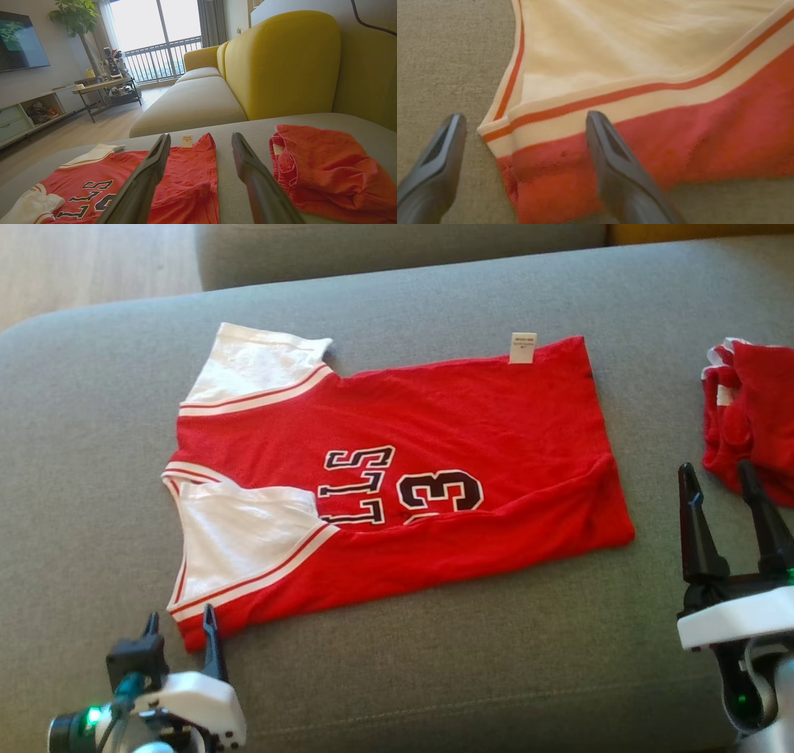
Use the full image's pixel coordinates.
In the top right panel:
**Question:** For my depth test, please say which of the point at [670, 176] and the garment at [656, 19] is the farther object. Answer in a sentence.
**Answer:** Between the garment at [656, 19] and the point at [670, 176], the one that lies farther from the camera is the garment at [656, 19].

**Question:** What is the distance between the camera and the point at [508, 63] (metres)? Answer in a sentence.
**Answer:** Along the camera's viewing axis, the point at [508, 63] is 0.15 m out.

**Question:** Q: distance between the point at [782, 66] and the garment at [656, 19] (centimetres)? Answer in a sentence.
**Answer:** The segment joining the point at [782, 66] and the garment at [656, 19] has a length of 6 cm.

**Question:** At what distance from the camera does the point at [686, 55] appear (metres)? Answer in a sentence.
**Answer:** The z-distance from the camera to the point at [686, 55] is 0.15 m.

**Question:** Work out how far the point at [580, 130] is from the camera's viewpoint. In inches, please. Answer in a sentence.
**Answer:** The distance between the lens and the point at [580, 130] is 5 in.

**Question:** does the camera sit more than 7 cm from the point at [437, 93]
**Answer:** Yes.

